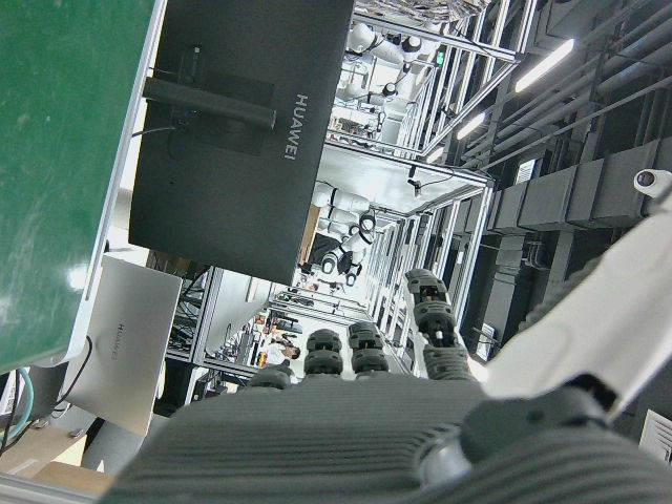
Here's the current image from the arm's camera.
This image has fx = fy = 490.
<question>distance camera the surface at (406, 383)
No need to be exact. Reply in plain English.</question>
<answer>That's 10 centimetres.</answer>
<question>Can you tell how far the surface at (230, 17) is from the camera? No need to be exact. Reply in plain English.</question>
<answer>Its depth is about 77 centimetres.</answer>
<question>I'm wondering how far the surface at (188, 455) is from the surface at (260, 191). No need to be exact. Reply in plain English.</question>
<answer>Somewhere around 75 centimetres.</answer>
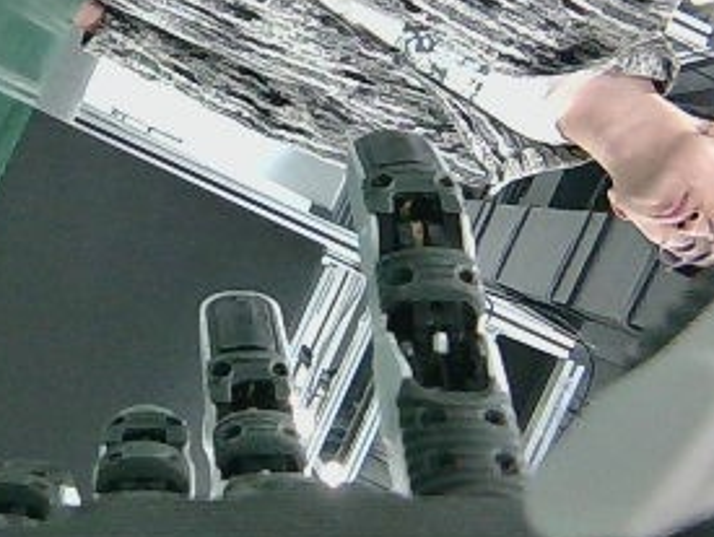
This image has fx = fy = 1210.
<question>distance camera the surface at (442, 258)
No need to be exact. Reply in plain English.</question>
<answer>That's 20 centimetres.</answer>
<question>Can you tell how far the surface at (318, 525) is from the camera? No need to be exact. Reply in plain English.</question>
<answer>Its depth is about 10 centimetres.</answer>
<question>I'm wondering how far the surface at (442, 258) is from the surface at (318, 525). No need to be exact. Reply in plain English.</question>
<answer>Somewhere around 11 centimetres.</answer>
